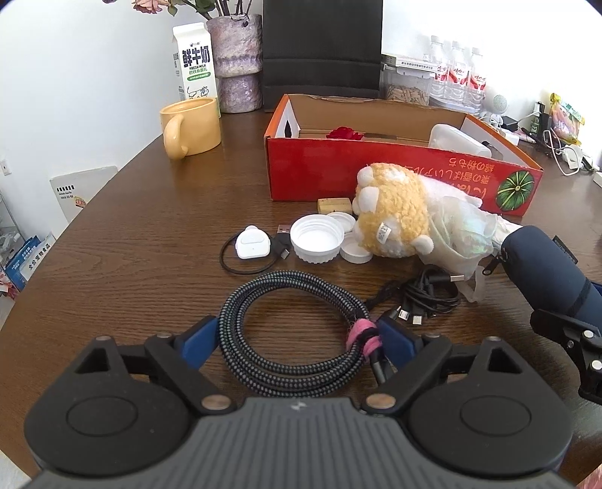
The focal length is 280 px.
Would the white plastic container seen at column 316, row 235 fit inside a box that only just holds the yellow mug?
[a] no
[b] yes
b
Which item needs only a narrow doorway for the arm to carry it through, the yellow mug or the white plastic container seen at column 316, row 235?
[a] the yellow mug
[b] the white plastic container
b
